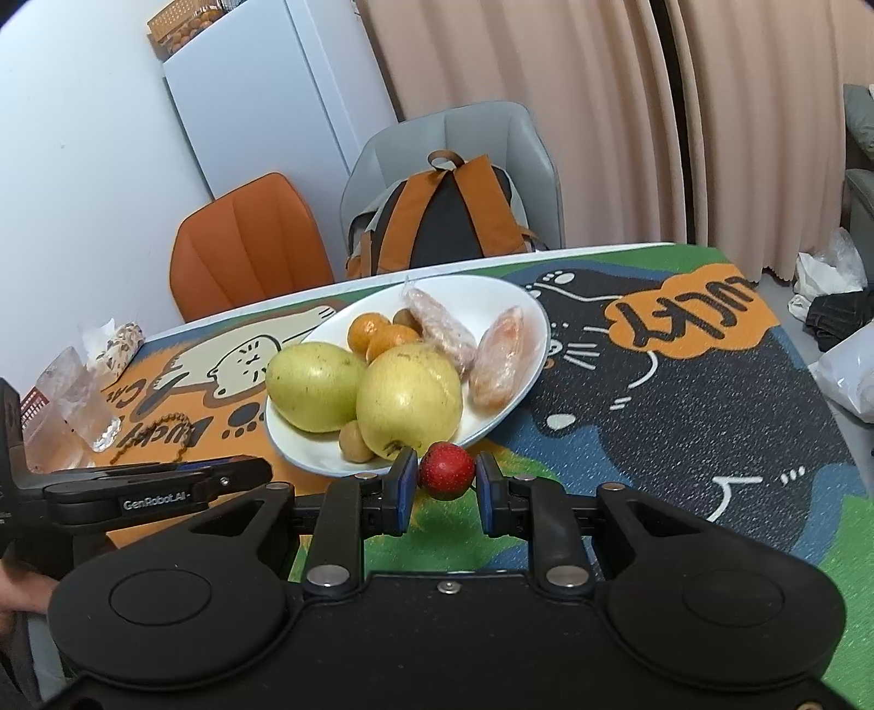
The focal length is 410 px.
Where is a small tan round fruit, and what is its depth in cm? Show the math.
Pixel: (353, 447)
Edge pixels: (343, 426), (362, 462)
Size in pixels = √((362 - 343)² + (462 - 426)²) = 41 px
True size ≈ 2.5 cm
Distance from the camera = focal length × true size / size in pixels = 410 × 2.5 / 41 = 25.0 cm
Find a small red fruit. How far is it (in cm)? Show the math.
Pixel: (447, 467)
Edge pixels: (429, 495), (462, 448)
Size in pixels = √((462 - 429)² + (495 - 448)²) = 57 px
True size ≈ 1.9 cm
Distance from the camera = focal length × true size / size in pixels = 410 × 1.9 / 57 = 13.7 cm
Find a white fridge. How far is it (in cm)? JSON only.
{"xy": [280, 87], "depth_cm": 85.4}
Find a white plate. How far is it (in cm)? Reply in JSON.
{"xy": [474, 299], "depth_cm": 32.6}
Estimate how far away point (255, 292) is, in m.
1.09
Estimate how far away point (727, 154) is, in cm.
107.8
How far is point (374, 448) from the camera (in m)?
0.22
